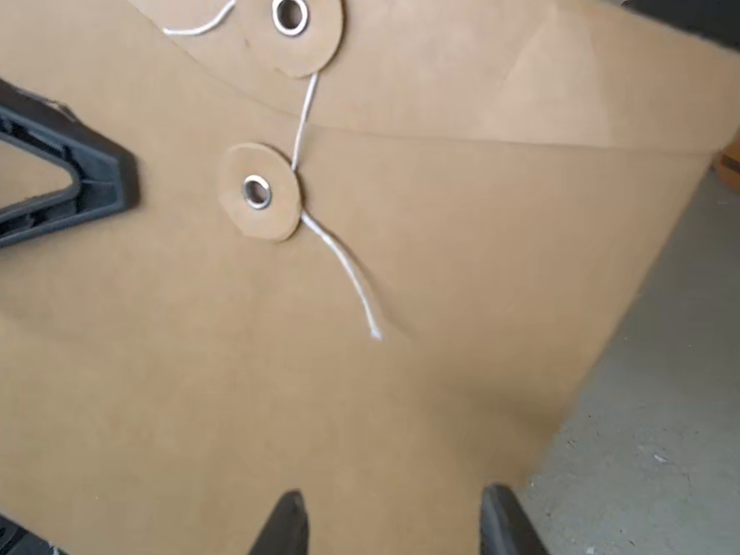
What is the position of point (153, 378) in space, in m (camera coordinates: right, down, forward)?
(-0.066, 0.028, 0.180)

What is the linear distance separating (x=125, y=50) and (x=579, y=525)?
1.035 ft

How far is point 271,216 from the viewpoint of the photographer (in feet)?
0.45

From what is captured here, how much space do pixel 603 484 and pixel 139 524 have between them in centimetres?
24.4

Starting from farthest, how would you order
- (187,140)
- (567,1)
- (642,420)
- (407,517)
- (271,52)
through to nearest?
1. (642,420)
2. (407,517)
3. (187,140)
4. (271,52)
5. (567,1)

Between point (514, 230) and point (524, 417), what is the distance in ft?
0.15

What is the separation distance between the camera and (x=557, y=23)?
94 millimetres

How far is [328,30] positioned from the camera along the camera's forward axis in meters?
0.11

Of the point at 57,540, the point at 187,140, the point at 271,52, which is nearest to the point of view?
the point at 271,52

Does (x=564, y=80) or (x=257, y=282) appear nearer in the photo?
(x=564, y=80)

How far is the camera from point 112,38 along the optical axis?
0.431 feet

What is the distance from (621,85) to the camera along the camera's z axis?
9.5 cm

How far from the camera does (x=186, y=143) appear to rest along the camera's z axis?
5.45 inches

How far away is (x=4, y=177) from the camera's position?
0.16 metres

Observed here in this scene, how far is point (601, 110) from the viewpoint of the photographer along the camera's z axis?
98mm

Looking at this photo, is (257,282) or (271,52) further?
(257,282)

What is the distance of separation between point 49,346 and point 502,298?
0.15 metres

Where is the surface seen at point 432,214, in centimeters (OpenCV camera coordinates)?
(1.4, -1.3, 12.1)

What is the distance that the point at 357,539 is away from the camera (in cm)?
17.5

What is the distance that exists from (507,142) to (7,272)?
160mm

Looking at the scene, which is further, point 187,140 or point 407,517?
point 407,517

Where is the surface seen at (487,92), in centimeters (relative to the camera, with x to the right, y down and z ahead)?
(2.3, -3.3, 10.4)

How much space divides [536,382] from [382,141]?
62 mm
